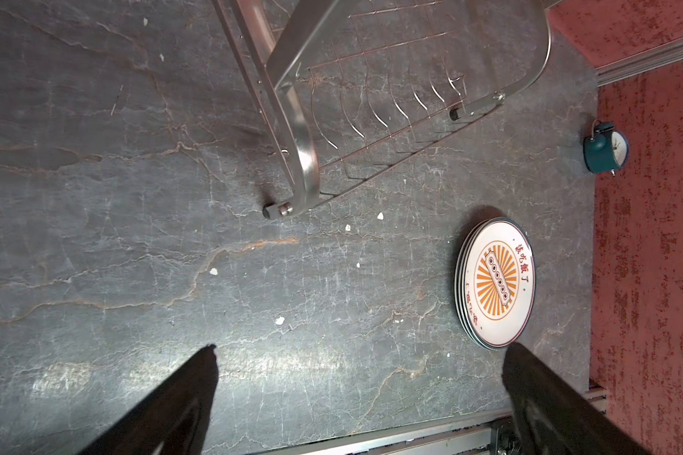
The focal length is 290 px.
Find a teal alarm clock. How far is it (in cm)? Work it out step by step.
Location: (605, 145)
Opposite edges: (583, 145), (629, 148)
Apparent size = sqrt((629 - 583)^2 + (148 - 145)^2) = 46 px
Actual size: about 9.7 cm
Depth = focal length * actual size / apparent size = 290 * 9.7 / 46 = 61.2 cm
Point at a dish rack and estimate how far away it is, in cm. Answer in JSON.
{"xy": [353, 41], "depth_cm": 35.8}
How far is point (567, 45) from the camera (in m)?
0.660
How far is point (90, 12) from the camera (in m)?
0.230
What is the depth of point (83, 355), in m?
0.216
